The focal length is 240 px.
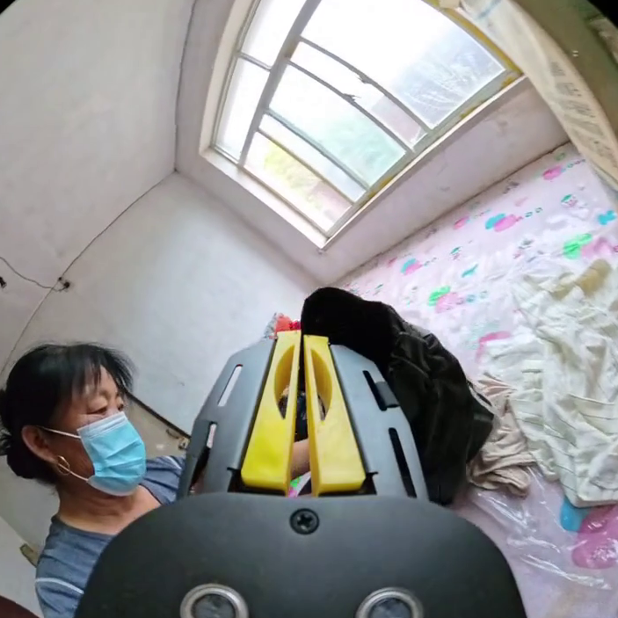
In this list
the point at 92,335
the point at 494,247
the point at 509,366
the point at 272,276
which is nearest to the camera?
the point at 509,366

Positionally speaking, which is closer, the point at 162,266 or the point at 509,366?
the point at 509,366

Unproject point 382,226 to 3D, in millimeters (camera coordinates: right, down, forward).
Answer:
(726, -816, 2300)

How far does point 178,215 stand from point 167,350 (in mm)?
1780

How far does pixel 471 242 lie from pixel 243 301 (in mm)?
2536

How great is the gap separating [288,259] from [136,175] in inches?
92.71

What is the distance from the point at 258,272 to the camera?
3.217 m

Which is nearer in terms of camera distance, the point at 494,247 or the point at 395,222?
the point at 494,247

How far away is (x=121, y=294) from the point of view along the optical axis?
237.0cm

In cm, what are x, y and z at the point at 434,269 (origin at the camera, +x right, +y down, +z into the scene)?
(81.8, -26.6, 148.2)

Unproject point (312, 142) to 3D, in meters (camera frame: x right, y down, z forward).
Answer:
(0.049, -1.679, 2.186)

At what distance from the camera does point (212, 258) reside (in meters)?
2.980

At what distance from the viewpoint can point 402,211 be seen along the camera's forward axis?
2.057 metres

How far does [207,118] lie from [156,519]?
3.279m

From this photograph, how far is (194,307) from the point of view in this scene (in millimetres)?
2740

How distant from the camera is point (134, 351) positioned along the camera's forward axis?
2.305 meters

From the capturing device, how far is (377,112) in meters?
1.671

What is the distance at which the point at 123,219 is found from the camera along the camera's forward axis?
2555 mm

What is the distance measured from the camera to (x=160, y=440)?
222.6 centimetres

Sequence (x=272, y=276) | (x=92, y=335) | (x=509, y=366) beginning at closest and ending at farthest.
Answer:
(x=509, y=366) < (x=92, y=335) < (x=272, y=276)

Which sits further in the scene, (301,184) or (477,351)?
(301,184)

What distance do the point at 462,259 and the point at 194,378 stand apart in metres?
2.763

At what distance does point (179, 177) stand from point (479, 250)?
373.8cm
